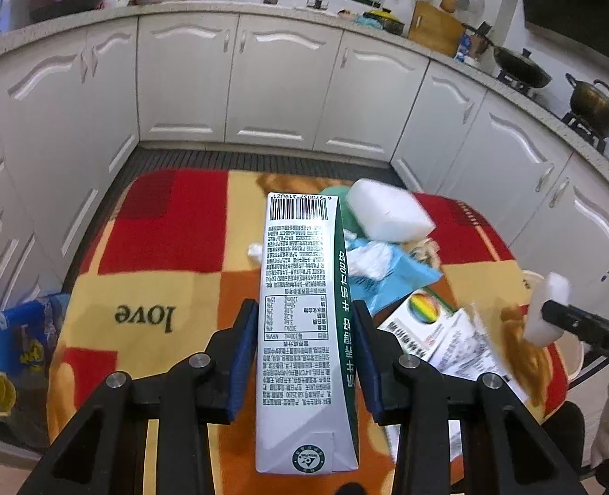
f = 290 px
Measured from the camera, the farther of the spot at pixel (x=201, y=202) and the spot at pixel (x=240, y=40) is the spot at pixel (x=240, y=40).
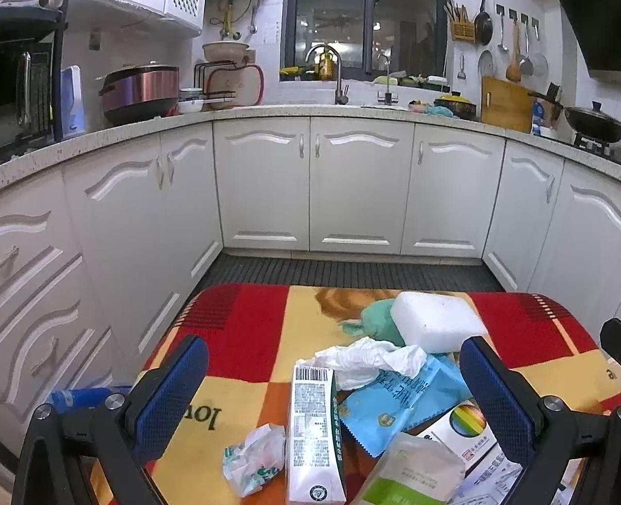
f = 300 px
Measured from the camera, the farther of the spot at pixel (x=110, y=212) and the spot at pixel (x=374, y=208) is the spot at pixel (x=374, y=208).
